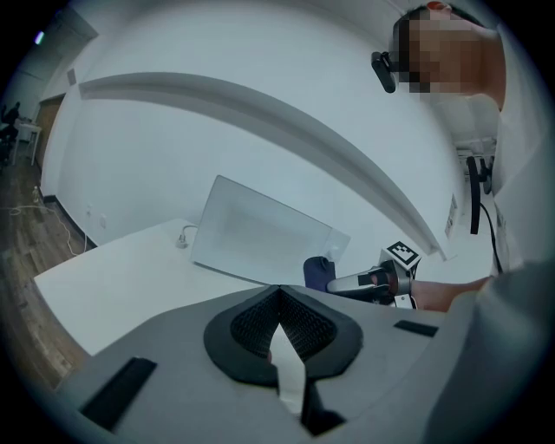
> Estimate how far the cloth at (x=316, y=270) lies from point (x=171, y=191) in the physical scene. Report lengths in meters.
Going straight from point (x=171, y=191) to the cloth at (x=316, y=270) covers 0.877 meters.
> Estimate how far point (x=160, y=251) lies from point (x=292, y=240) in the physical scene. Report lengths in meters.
Going straight from point (x=292, y=240) to point (x=160, y=251) covers 0.386 meters.
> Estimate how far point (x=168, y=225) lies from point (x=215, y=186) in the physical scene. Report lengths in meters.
Going straight from point (x=215, y=186) to point (x=168, y=225) covers 0.360 meters.
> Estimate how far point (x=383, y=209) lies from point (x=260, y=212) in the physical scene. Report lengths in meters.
Going straight from point (x=260, y=212) to point (x=383, y=209) covers 1.077 meters.
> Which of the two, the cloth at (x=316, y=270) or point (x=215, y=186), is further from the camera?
In this photo, of the cloth at (x=316, y=270) and point (x=215, y=186), the more distant one is point (x=215, y=186).
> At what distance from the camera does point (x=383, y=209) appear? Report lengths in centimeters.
The estimated depth of point (x=383, y=209) from the camera is 90.4 centimeters.
